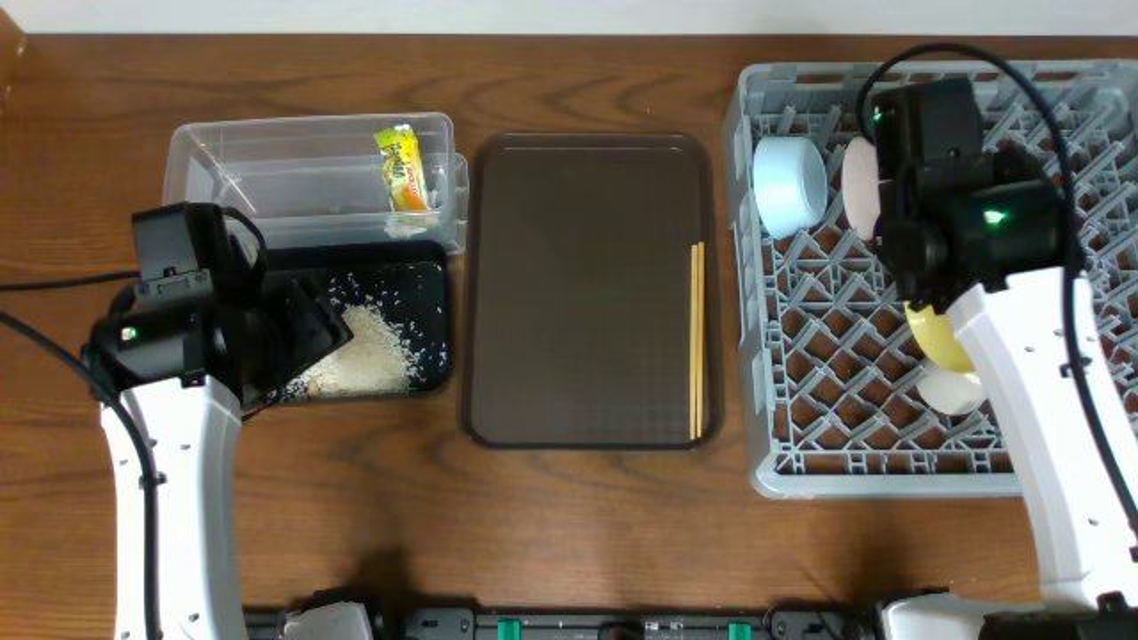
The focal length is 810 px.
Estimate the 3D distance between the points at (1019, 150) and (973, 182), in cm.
10.1
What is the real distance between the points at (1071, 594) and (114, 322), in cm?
55.0
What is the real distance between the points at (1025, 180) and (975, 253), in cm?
17.4
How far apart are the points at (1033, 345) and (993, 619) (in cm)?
17.5
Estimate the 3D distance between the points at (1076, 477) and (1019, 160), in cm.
26.6
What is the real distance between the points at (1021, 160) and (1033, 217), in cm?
14.5
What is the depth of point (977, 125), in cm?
51.1
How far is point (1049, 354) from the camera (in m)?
0.435
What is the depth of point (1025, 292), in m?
0.447
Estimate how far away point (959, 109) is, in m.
0.510
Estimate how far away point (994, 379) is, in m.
0.463
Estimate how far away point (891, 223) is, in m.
0.553
